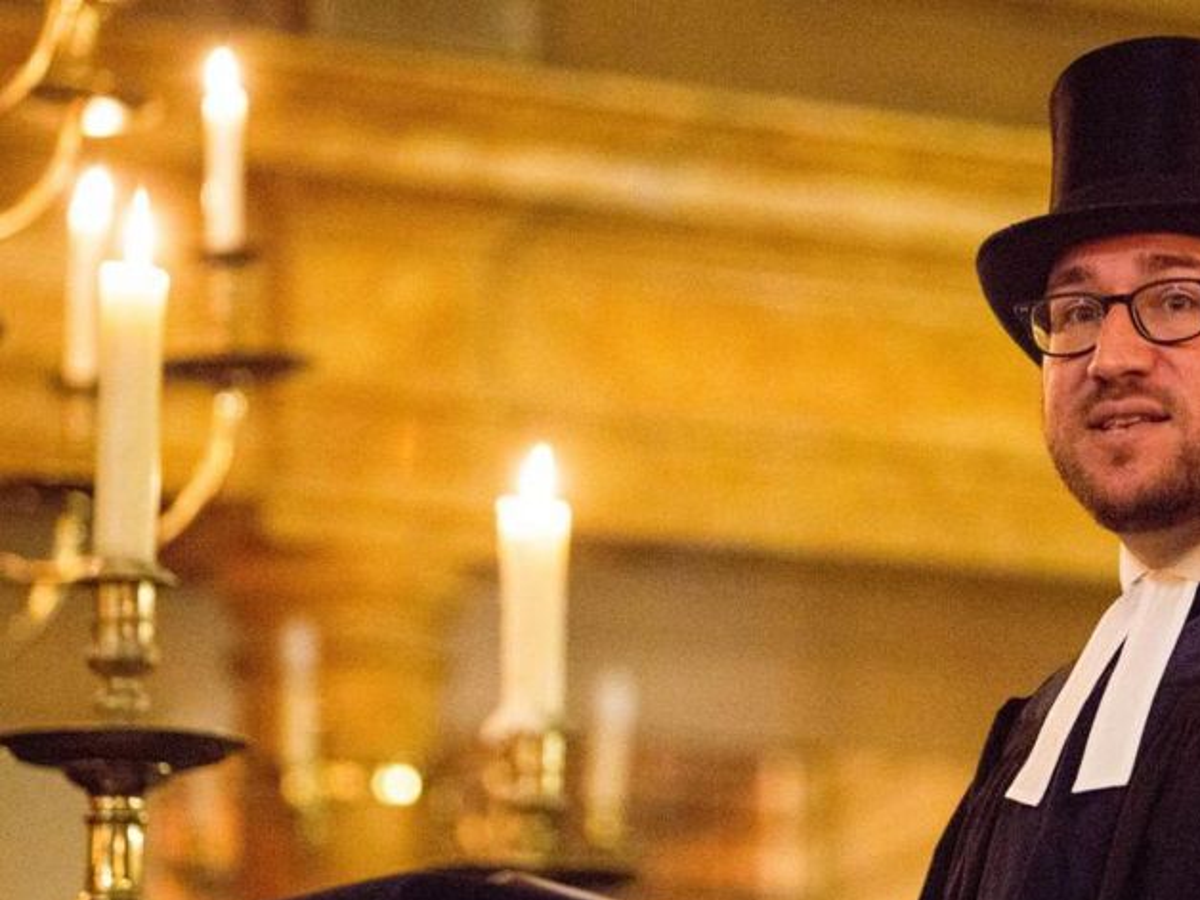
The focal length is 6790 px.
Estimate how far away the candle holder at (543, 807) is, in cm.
787.9
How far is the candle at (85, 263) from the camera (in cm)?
884.8
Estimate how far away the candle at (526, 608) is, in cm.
782.9
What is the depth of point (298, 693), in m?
14.53
